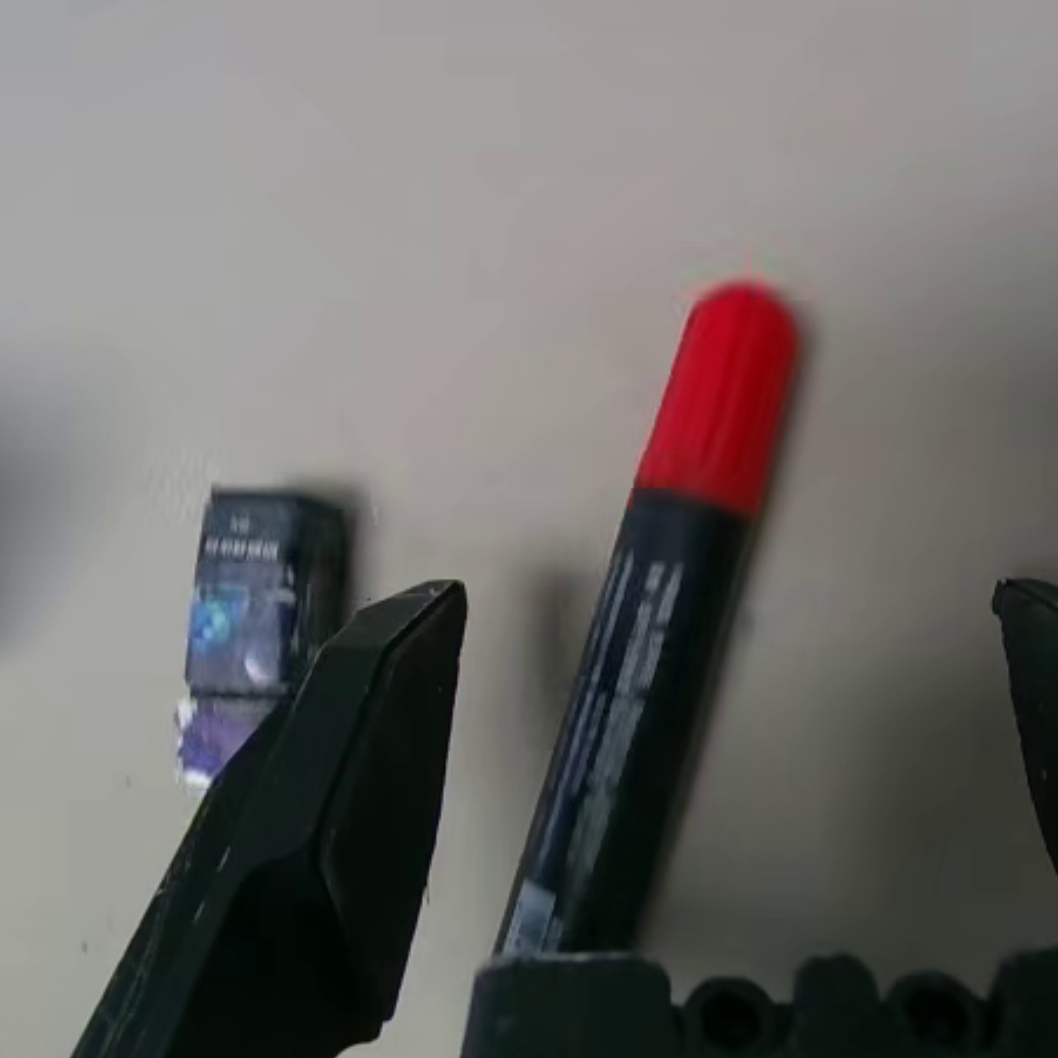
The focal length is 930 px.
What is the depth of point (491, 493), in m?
0.145
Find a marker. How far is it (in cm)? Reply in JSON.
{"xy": [679, 587], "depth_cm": 13.1}
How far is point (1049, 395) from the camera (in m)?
0.132
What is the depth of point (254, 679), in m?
0.136
